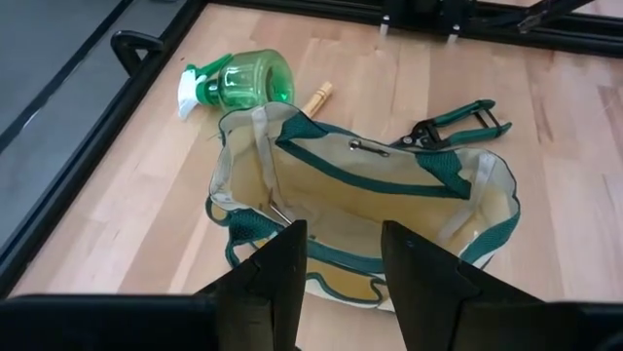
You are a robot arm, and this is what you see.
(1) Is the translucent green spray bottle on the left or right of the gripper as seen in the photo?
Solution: left
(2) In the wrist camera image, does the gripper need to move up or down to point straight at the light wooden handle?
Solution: up
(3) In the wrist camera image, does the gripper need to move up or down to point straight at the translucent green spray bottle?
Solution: up
